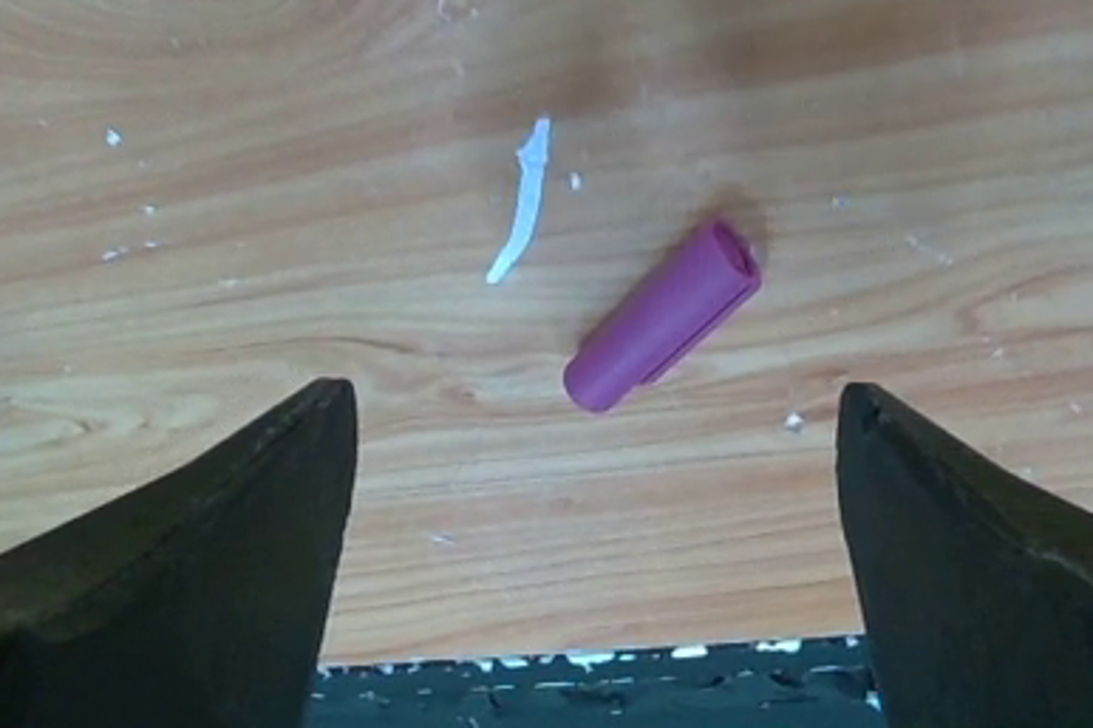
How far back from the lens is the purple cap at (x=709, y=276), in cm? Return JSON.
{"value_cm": 17.3}
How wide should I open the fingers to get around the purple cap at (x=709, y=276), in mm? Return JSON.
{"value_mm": 13}
